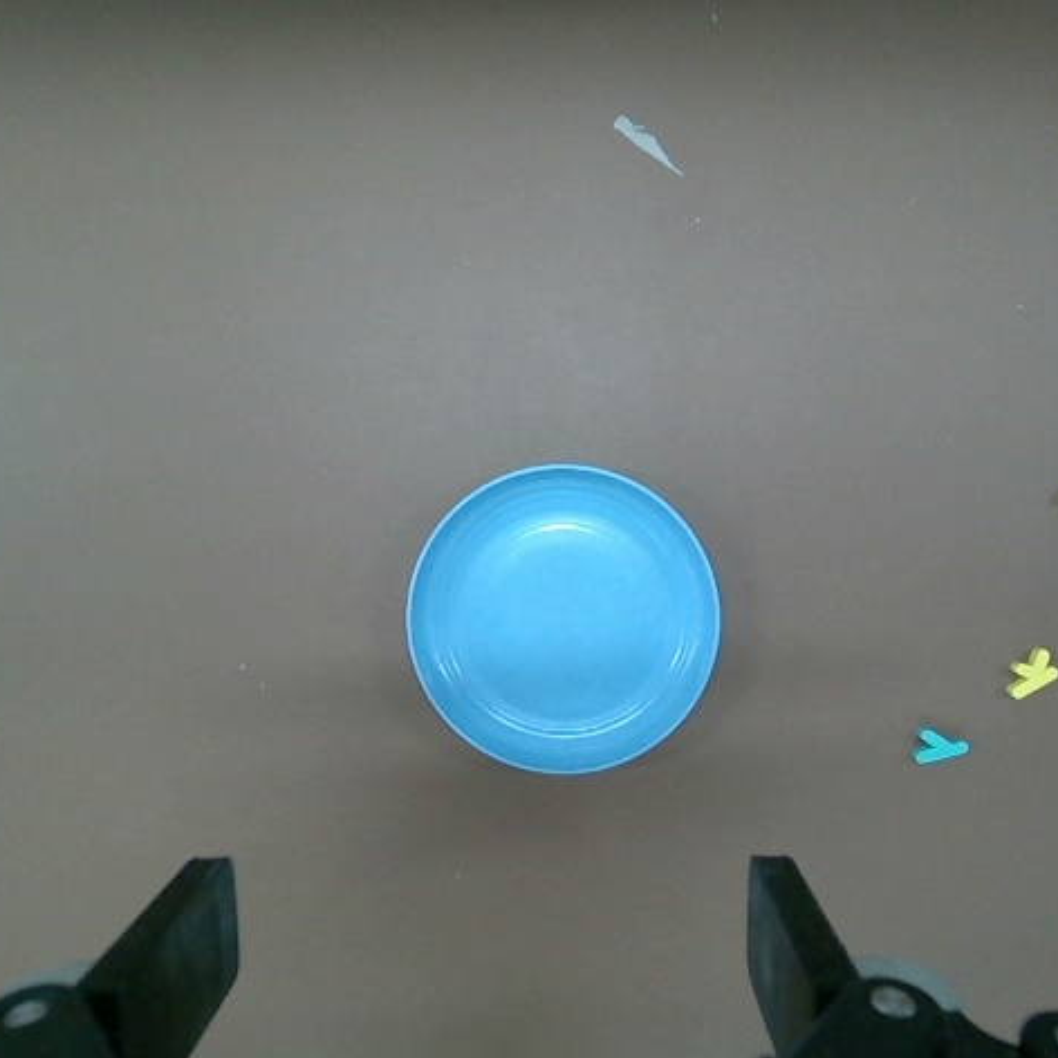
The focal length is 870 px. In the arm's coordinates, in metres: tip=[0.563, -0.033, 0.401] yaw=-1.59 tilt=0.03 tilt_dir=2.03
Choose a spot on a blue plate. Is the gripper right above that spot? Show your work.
Blue plate: at (565, 610)
Where the gripper would land: (551, 580)
Error right in the image ~ 0.009 m
Error up in the image ~ -0.020 m
Image right, in the arm's axes = (cos(yaw), sin(yaw)) = (cos(-1.59), sin(-1.59)) = (-0.019, -1.000)
Image up, in the arm's axes = (-sin(yaw), cos(yaw)) = (1.000, -0.019)
Move = error right * image right + error up * image up = 0.009 * (-0.019, -1.000) + (-0.020) * (1.000, -0.019) = (-0.020, -0.009) m
Target = tip + move = (0.563, -0.033) + (-0.020, -0.009) = (0.543, -0.042) m
Distance to move = sqrt((-0.020)**2 + (-0.009)**2) = 0.022 m
Lined up (within 0.02 m)? 0.022 >= 0.02, so no
